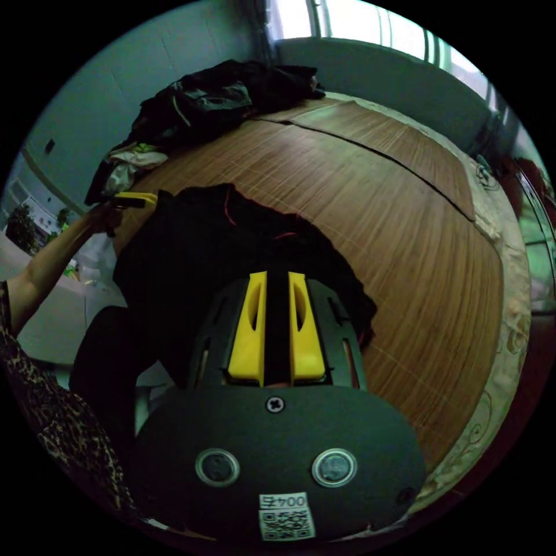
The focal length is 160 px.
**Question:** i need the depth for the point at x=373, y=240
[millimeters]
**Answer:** It's about 248 millimeters away.

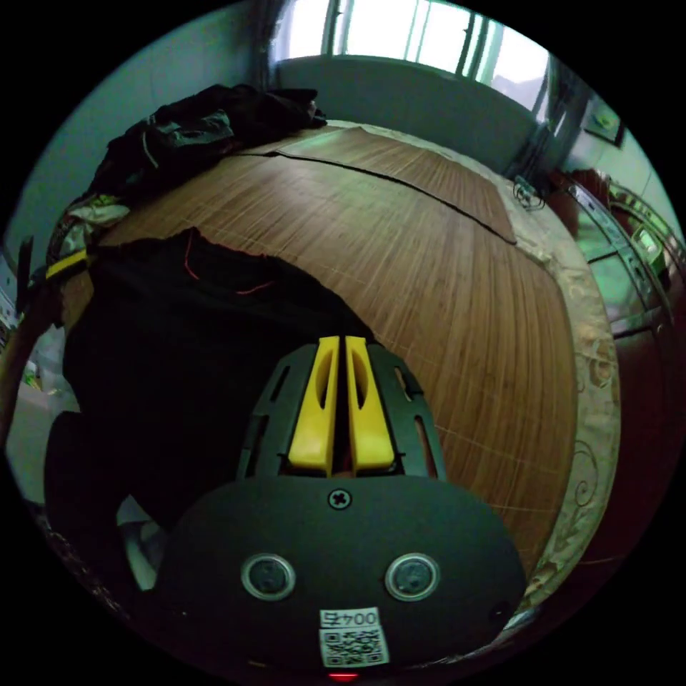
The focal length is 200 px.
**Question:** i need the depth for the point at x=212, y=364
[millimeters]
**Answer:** It's about 169 millimeters away.

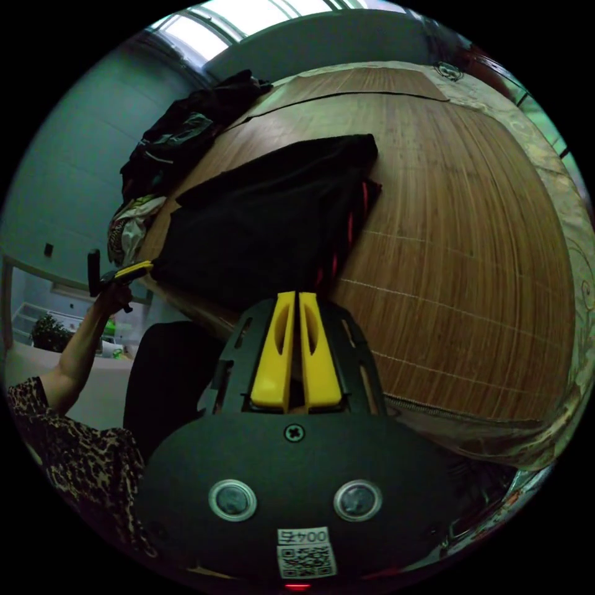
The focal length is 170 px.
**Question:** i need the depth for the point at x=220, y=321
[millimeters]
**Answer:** It's about 242 millimeters away.

